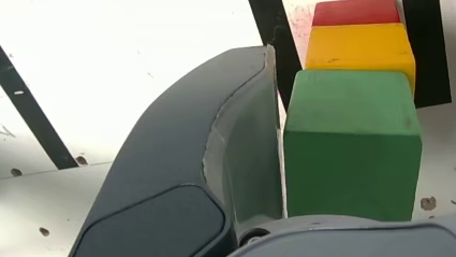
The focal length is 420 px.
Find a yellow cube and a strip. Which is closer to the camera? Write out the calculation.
Yellow cube: at (357, 51), depth ≈ 16.8 cm
Strip: at (0, 69), depth ≈ 28.2 cm
Depths: 16.8 < 28.2
Answer: yellow cube
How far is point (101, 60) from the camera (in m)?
0.265
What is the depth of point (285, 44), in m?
0.240
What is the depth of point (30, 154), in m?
0.318
